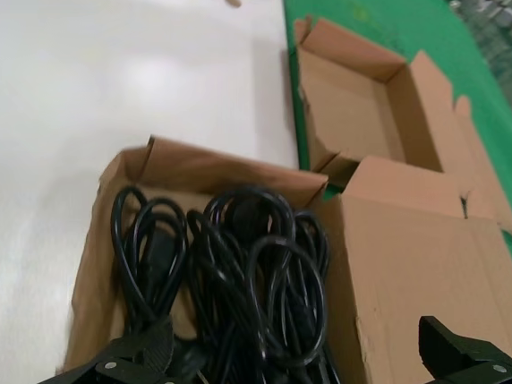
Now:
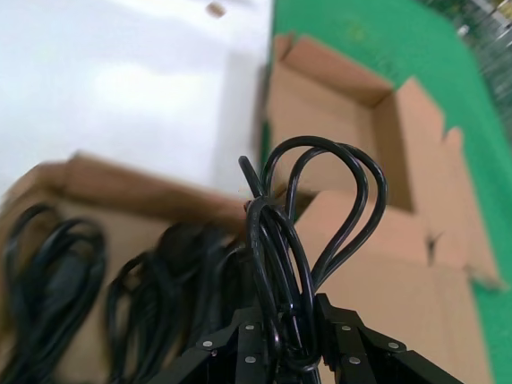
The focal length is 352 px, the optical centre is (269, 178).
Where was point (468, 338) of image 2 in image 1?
[508, 280]
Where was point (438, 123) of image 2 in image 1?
[448, 92]
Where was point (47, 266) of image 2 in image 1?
[140, 241]
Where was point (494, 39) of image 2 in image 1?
[476, 12]
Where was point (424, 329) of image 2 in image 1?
[470, 274]
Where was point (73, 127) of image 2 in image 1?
[130, 119]
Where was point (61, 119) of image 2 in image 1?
[118, 112]
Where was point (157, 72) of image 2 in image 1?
[192, 64]
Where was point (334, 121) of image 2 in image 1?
[355, 97]
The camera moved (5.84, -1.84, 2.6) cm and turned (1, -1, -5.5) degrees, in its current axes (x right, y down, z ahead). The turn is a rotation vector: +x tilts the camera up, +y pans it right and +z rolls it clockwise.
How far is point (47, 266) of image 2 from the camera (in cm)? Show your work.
In image 1: (140, 241)
Lens distortion: small
With the camera's turn undone = (140, 241) rotated by (-1, 1, 5.5) degrees = (141, 235)
Shift in x = 141 − 47 = 94 px
Pixels from centre = 141 − 269 = -128 px
Depth = (focal length × move right − pixels from centre × move ahead) ÷ shift = (352 × 5.84 − (-128) × 2.6) ÷ 94 = (2055.68 − (-332.8)) ÷ 94 = 2388.48 ÷ 94 = 25.4 cm
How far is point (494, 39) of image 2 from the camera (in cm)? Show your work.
In image 1: (476, 12)
Lens distortion: small
With the camera's turn undone = (476, 12) rotated by (-1, 1, 5.5) degrees = (498, 39)
Shift in x = 498 − 494 = 4 px, too small to triangulate
Depth by eye ≈ 389.0 cm
